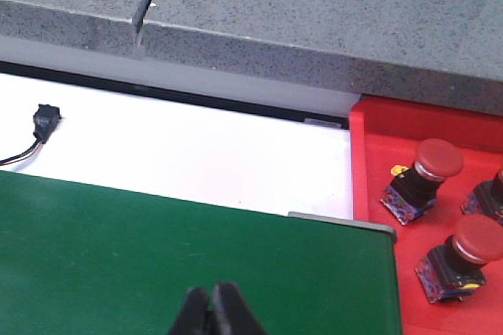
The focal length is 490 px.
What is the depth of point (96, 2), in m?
0.456
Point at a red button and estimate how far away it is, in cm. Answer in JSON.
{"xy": [439, 157], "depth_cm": 38.7}
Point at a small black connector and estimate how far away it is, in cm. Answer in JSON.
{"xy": [48, 114], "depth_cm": 47.7}
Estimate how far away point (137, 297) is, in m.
0.307
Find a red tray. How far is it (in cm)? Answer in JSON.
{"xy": [487, 325], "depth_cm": 38.5}
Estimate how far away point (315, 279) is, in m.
0.324
